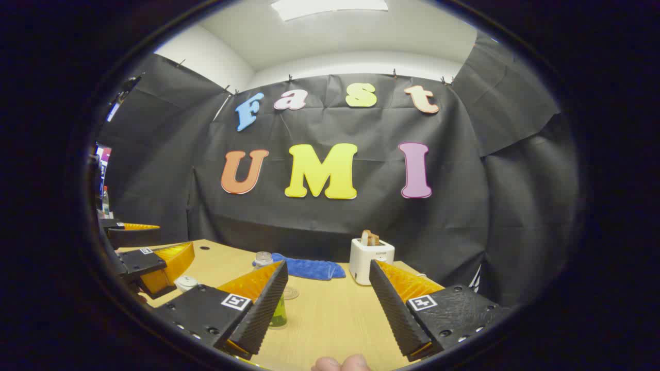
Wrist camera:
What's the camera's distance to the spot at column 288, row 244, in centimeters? Approximately 73.7 cm
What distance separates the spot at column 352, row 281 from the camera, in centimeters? Approximately 51.7 cm
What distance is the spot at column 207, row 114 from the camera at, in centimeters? Approximately 94.9 cm
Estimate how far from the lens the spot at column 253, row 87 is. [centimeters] Approximately 118.1 cm
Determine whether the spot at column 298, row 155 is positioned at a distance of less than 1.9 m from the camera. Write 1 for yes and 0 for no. 1
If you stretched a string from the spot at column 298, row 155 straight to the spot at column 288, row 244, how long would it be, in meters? Approximately 0.514 m
